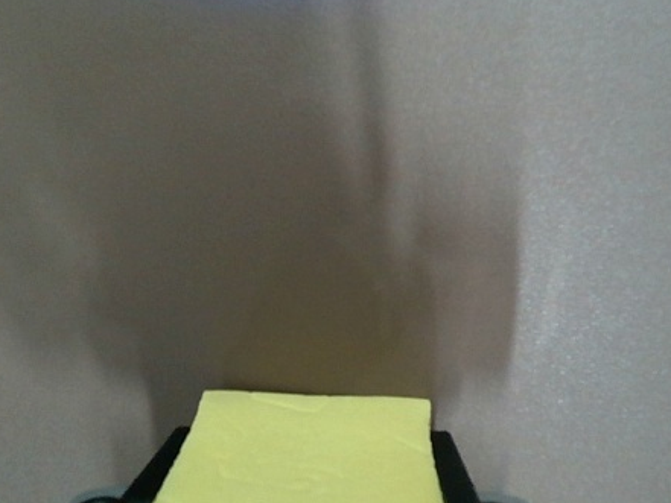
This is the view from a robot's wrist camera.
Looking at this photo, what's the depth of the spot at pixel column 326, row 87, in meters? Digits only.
0.136
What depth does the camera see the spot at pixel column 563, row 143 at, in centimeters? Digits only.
13.4
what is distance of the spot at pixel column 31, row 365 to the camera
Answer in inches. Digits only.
6.6
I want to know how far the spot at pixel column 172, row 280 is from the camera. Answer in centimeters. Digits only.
15.4
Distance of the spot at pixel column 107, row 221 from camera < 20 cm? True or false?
true
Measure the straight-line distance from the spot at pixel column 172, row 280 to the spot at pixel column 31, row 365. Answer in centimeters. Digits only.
5.1
